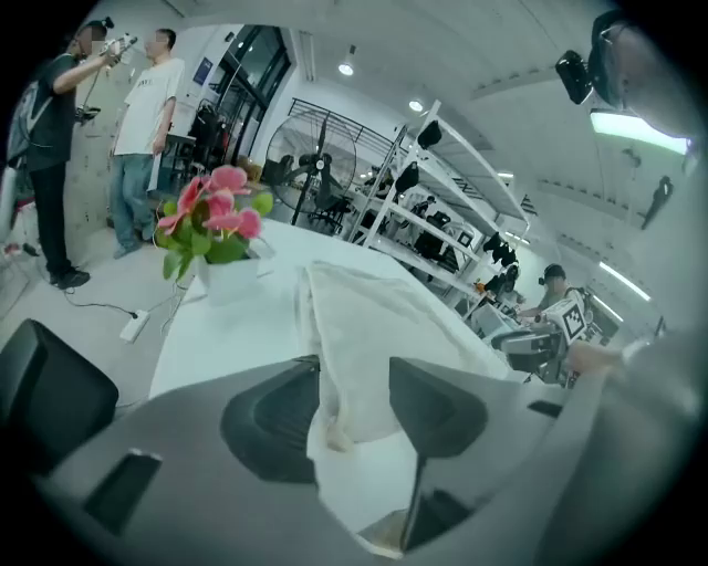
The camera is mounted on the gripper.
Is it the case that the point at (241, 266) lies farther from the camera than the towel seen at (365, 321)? no
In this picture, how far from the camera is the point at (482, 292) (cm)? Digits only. 209.6
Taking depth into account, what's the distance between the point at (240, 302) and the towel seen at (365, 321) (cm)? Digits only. 20.2
